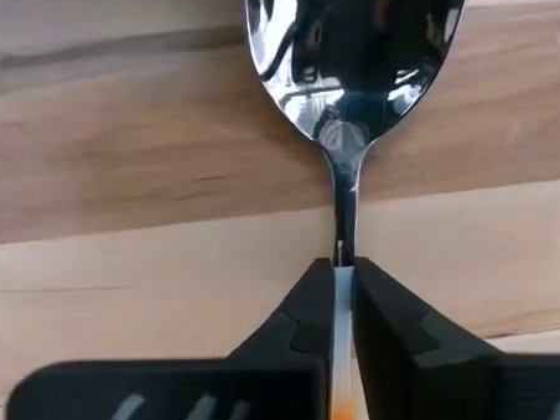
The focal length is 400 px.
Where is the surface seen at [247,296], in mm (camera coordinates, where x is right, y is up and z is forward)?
(-9, -24, 110)

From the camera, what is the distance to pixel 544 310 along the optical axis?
11.8 cm

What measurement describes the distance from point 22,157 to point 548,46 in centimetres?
12.1

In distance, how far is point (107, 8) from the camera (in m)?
0.081

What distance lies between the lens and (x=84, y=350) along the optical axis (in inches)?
4.53

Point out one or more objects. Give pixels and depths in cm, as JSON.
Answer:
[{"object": "spoon", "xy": [351, 39], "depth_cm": 8.1}]

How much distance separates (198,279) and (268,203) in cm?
2.8

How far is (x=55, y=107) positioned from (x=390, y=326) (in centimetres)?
8.1

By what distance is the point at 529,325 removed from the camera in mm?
120

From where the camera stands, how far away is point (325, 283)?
87 mm

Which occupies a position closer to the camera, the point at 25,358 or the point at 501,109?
the point at 501,109

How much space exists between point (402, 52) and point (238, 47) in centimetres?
3.4

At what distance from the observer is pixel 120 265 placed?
0.105 m

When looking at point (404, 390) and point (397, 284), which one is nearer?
point (404, 390)

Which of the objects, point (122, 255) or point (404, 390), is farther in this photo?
point (122, 255)

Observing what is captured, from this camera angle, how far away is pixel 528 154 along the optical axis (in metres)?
0.096

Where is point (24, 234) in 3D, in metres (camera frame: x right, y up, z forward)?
(-0.061, -0.006, 0.100)

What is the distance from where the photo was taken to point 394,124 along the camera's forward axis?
0.088 meters
